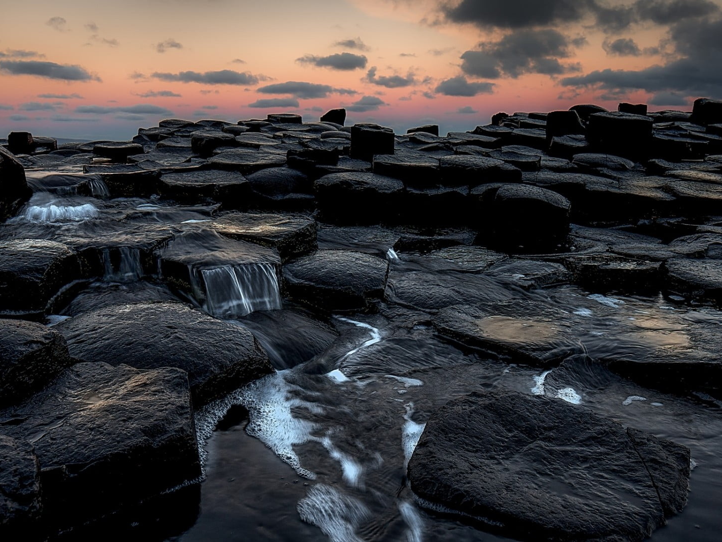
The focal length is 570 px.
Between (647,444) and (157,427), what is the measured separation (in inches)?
77.7

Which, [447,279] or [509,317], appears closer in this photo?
[509,317]

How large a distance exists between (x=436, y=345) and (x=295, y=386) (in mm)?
993

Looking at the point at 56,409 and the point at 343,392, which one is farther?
the point at 343,392

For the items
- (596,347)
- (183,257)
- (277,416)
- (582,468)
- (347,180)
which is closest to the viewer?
(582,468)

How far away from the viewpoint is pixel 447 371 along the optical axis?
329cm

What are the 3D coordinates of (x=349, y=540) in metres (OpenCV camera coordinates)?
(-0.04, 0.93, 1.96)

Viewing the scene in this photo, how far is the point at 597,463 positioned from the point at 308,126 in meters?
12.5

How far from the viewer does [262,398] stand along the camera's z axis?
294 cm

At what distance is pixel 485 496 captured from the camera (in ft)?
6.63

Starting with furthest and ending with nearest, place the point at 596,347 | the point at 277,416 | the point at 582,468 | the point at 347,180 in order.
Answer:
the point at 347,180 → the point at 596,347 → the point at 277,416 → the point at 582,468

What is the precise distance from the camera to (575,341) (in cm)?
351

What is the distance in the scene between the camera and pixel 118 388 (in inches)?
95.7

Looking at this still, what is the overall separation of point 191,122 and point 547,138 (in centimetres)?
921

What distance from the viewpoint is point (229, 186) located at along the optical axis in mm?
6378

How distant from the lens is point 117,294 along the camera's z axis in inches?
154

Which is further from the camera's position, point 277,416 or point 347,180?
point 347,180

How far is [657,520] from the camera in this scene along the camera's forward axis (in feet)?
6.52

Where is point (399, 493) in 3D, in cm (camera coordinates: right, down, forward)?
(15, 85, 219)

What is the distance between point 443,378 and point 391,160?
4534 mm

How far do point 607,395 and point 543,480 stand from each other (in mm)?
1074

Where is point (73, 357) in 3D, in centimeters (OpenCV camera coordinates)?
(-142, 42, 278)

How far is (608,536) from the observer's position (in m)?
1.89
